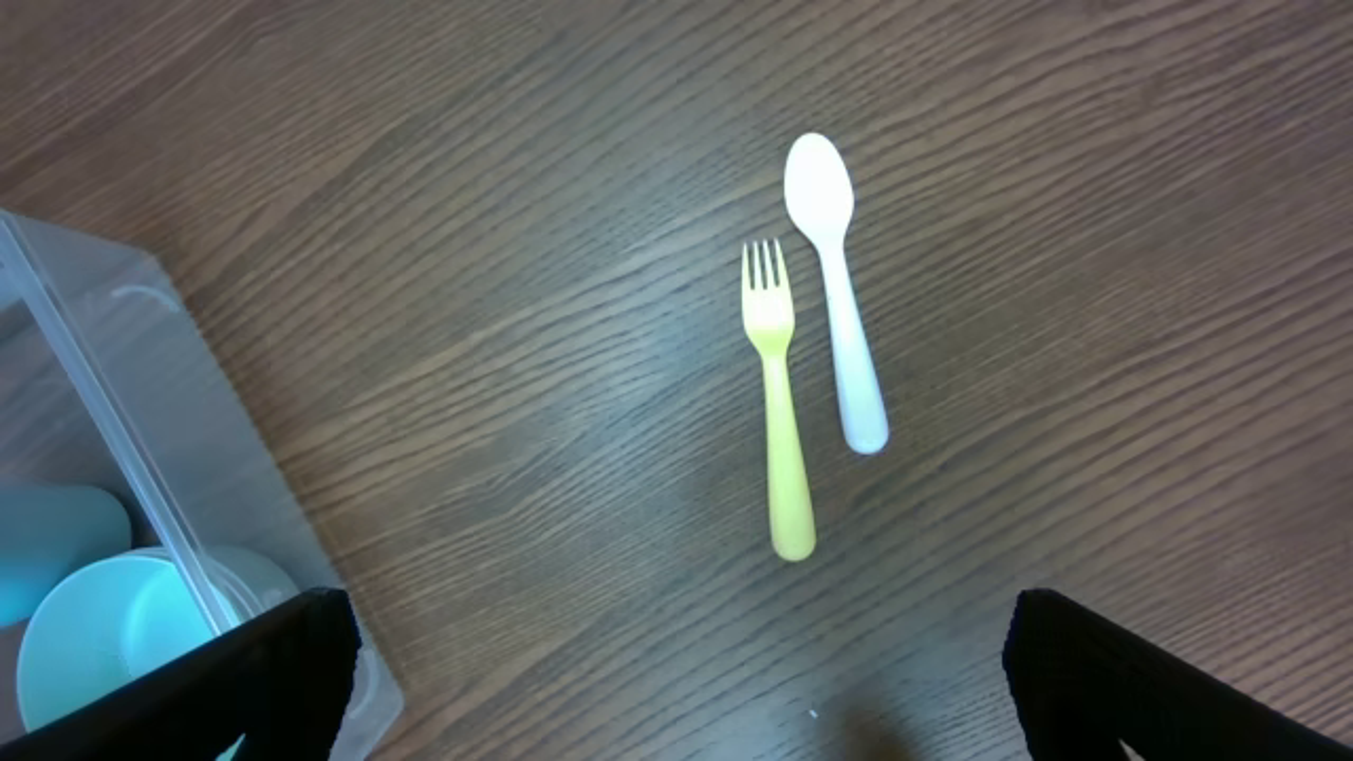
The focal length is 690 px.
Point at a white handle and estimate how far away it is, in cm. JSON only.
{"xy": [857, 381], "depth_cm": 34.2}
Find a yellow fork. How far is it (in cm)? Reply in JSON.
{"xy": [768, 303], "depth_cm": 34.9}
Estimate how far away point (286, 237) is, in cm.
37.6
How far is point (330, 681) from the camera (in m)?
0.090
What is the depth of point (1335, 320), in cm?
32.9
